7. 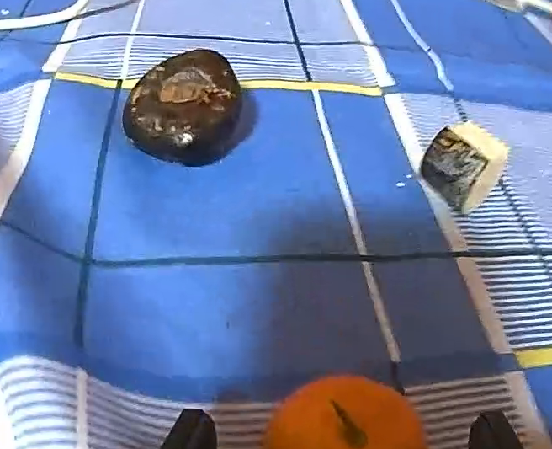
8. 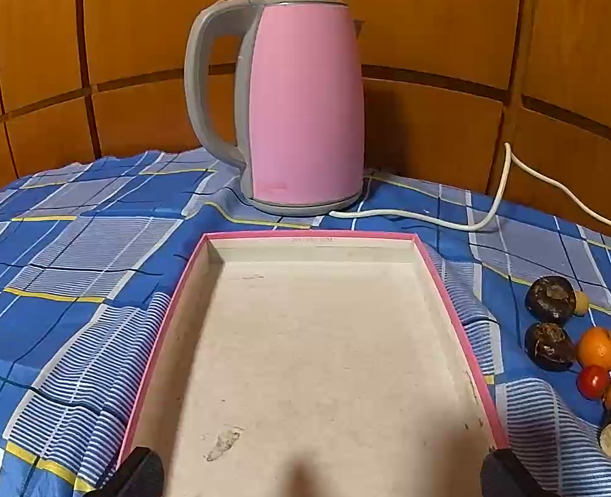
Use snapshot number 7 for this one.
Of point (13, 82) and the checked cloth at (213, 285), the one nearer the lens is the checked cloth at (213, 285).
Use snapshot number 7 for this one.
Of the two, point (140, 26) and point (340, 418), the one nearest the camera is point (340, 418).
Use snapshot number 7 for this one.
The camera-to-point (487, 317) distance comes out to 16.5 centimetres.
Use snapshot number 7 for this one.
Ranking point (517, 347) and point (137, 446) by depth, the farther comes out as point (517, 347).
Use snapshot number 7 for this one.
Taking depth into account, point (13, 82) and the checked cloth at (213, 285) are 15.5 centimetres apart.
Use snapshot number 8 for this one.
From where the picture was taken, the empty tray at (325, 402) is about 20.6 centimetres away.
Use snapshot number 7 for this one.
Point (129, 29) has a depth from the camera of 27.1 centimetres.
